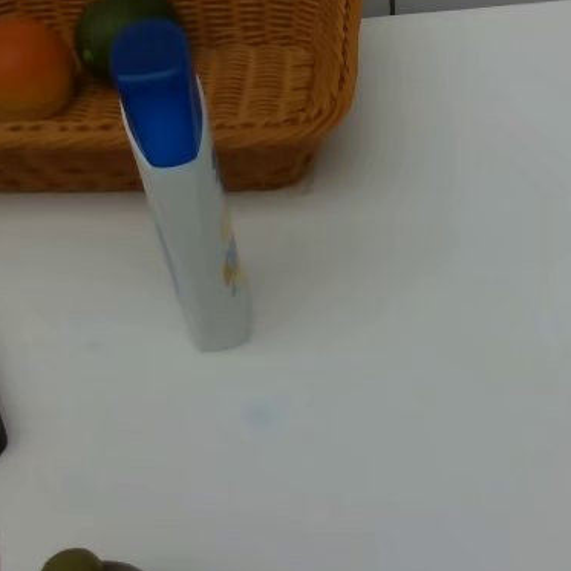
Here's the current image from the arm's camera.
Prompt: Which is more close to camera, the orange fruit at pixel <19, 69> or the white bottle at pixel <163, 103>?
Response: That would be the white bottle.

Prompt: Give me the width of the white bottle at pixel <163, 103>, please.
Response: It's about 3.1 centimetres across.

